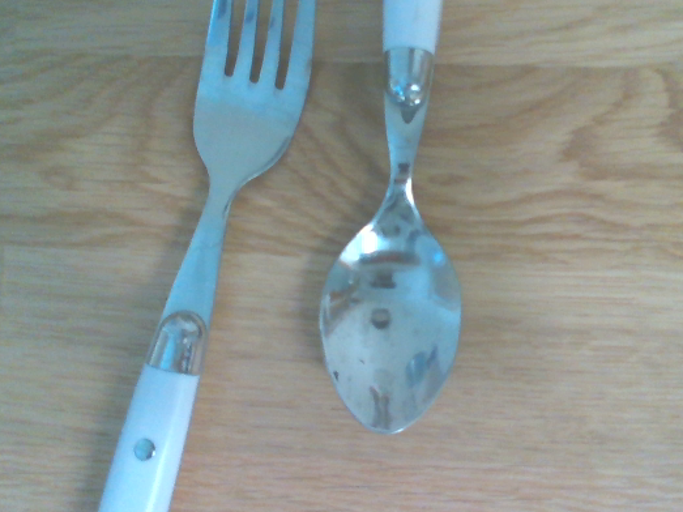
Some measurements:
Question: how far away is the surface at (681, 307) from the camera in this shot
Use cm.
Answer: 21.1

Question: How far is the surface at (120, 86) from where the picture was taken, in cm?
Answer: 22.4

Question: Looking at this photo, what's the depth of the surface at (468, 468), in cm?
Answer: 21.2

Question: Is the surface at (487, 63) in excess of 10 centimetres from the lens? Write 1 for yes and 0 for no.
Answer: 1

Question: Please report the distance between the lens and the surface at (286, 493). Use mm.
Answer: 214

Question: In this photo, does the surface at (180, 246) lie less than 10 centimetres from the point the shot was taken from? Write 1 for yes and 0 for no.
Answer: 0

